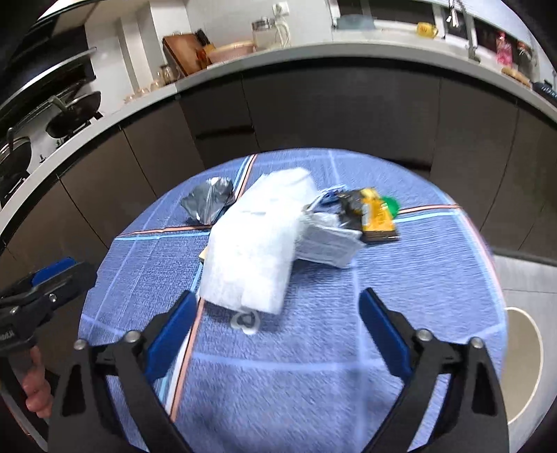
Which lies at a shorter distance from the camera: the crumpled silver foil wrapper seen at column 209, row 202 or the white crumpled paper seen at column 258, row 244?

The white crumpled paper

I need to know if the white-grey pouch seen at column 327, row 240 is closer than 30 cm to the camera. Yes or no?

Yes

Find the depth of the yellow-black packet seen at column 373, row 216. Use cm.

Around 20.5 cm

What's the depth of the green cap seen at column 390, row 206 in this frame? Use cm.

Around 23.4 cm

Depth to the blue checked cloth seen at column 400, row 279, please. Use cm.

Around 17.3 cm

